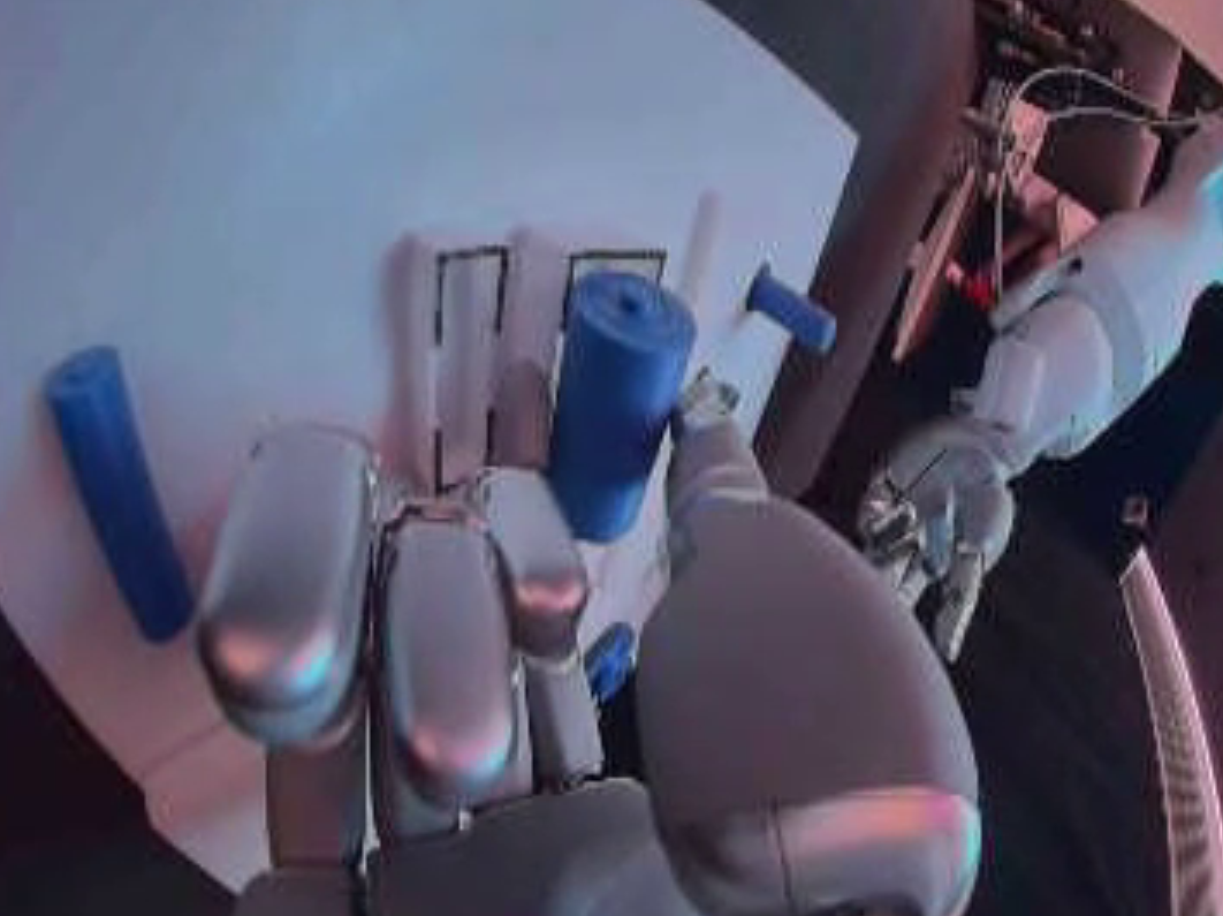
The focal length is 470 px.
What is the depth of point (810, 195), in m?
0.220
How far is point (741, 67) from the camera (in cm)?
13.7
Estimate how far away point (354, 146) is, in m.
0.074
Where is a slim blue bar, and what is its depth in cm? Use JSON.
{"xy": [806, 326], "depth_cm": 19.4}
